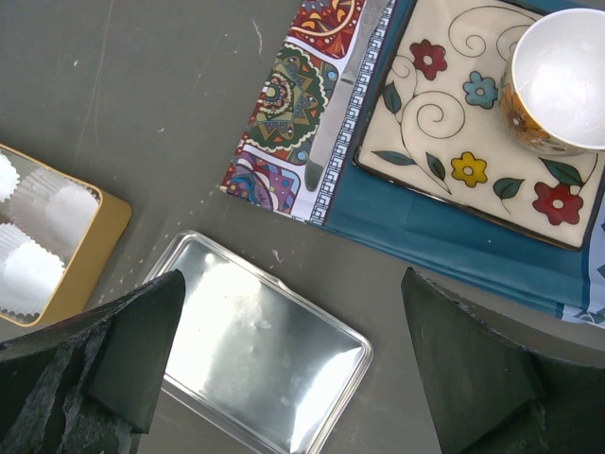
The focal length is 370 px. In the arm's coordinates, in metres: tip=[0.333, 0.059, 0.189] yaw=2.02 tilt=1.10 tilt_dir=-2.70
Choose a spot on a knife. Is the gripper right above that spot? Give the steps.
Knife: at (333, 118)
Going straight down, the gripper lands at: (292, 300)
Error right in the picture ≈ 0.036 m
Error up in the picture ≈ 0.165 m
Picture right, in the arm's axes = (cos(yaw), sin(yaw)) = (cos(2.02), sin(2.02)) = (-0.434, 0.901)
Picture up, in the arm's axes = (-sin(yaw), cos(yaw)) = (-0.901, -0.434)
Move = error right × picture right + error up × picture up = 0.036 × (-0.434, 0.901) + 0.165 × (-0.901, -0.434) = (-0.164, -0.039) m
Goal = tip + move = (0.333, 0.059) + (-0.164, -0.039) = (0.169, 0.020) m
Length of the move = √((-0.164)² + (-0.039)²) = 0.169 m
Lined up (within 0.02 m)? 0.169 ≥ 0.02, so no
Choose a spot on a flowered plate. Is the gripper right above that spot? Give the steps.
Flowered plate: at (438, 139)
Going straight down, the gripper lands at: (292, 300)
Error right in the picture ≈ 0.129 m
Error up in the picture ≈ 0.141 m
Picture right, in the arm's axes = (cos(yaw), sin(yaw)) = (cos(2.02), sin(2.02)) = (-0.434, 0.901)
Picture up, in the arm's axes = (-sin(yaw), cos(yaw)) = (-0.901, -0.434)
Move = error right × picture right + error up × picture up = 0.129 × (-0.434, 0.901) + 0.141 × (-0.901, -0.434) = (-0.183, 0.055) m
Goal = tip + move = (0.333, 0.059) + (-0.183, 0.055) = (0.150, 0.114) m
Length of the move = √((-0.183)² + 0.055²) = 0.191 m
Lined up (within 0.02 m)? 0.191 ≥ 0.02, so no
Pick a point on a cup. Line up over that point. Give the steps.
Cup: at (551, 99)
Going straight down, the gripper lands at: (292, 300)
Error right in the picture ≈ 0.231 m
Error up in the picture ≈ 0.175 m
Picture right, in the arm's axes = (cos(yaw), sin(yaw)) = (cos(2.02), sin(2.02)) = (-0.434, 0.901)
Picture up, in the arm's axes = (-sin(yaw), cos(yaw)) = (-0.901, -0.434)
Move = error right × picture right + error up × picture up = 0.231 × (-0.434, 0.901) + 0.175 × (-0.901, -0.434) = (-0.258, 0.132) m
Goal = tip + move = (0.333, 0.059) + (-0.258, 0.132) = (0.075, 0.191) m
Length of the move = √((-0.258)² + 0.132²) = 0.290 m
Lined up already (within 0.02 m)? 0.290 ≥ 0.02, so no
